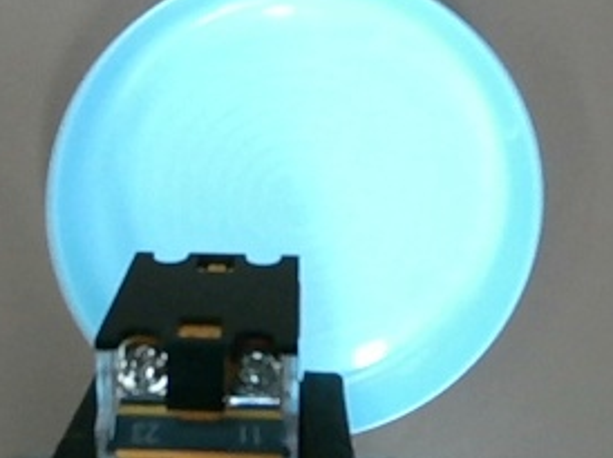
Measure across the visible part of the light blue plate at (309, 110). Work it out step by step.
Actual size ≈ 18.8 cm
Edges: (72, 98), (533, 259)
Apparent size = sqrt((533 - 72)^2 + (259 - 98)^2) = 488 px
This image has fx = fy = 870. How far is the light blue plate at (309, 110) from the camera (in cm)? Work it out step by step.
Distance from the camera = focal length * actual size / apparent size = 870 * 18.8 / 488 = 33.5 cm
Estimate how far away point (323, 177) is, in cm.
34.3
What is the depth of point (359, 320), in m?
0.35
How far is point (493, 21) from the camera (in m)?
0.34
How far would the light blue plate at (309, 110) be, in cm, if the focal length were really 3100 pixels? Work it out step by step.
Distance from the camera = focal length * actual size / apparent size = 3100 * 18.8 / 488 = 119.4 cm
